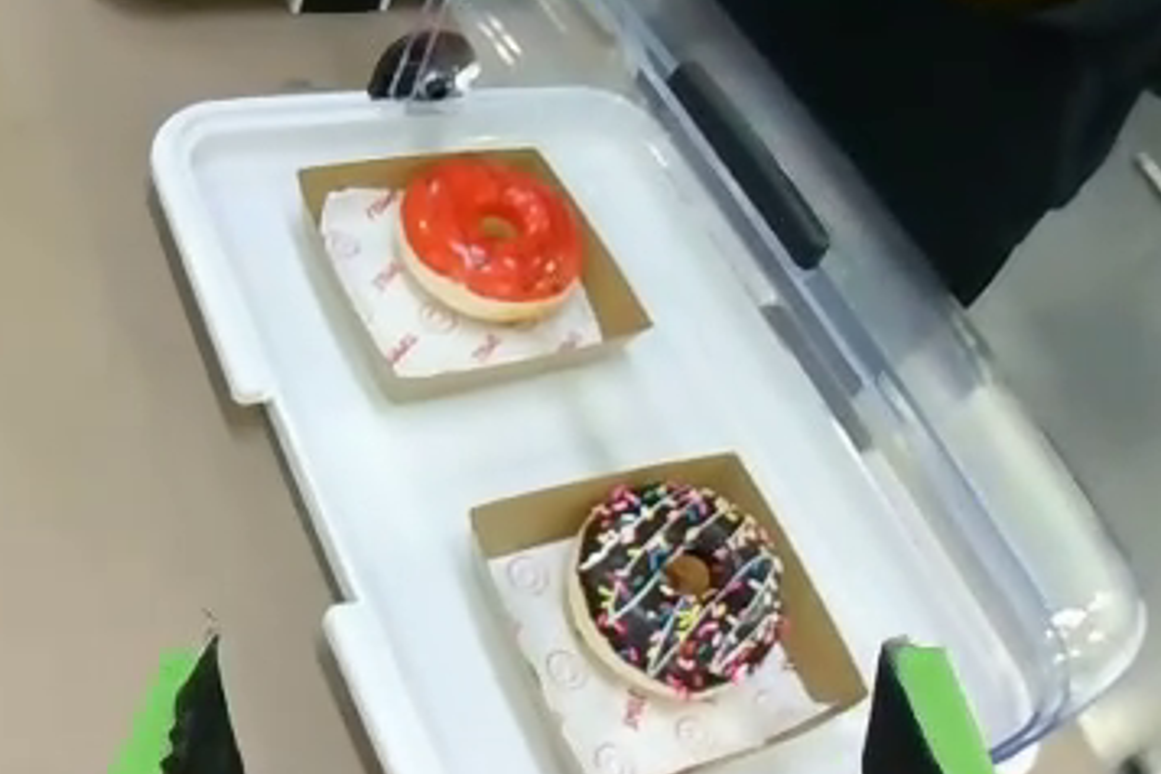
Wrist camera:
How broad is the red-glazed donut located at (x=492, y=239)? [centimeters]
9.0 centimeters.
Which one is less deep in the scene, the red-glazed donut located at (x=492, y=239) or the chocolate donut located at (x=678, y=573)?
The chocolate donut.
